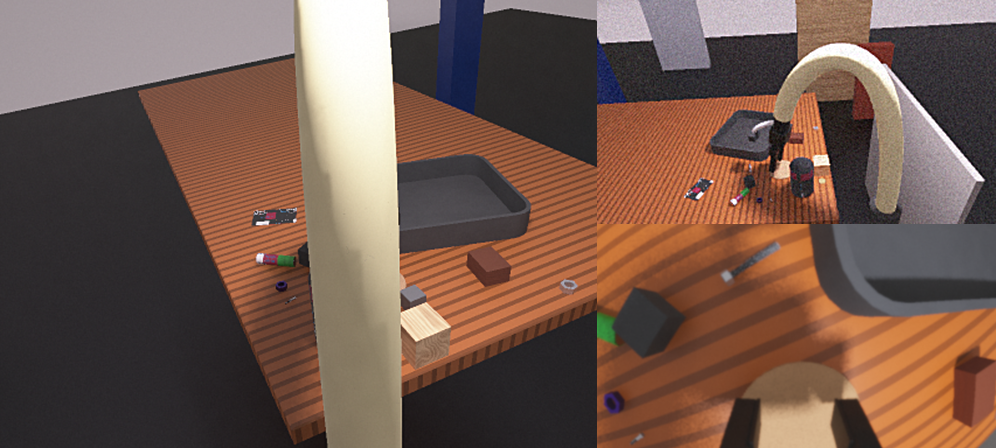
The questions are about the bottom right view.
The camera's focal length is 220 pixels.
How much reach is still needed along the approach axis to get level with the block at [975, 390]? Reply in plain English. Around 0.7 cm to go.
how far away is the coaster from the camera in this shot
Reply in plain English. I'd say 14.1 cm.
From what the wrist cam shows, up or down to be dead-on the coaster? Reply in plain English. Down.
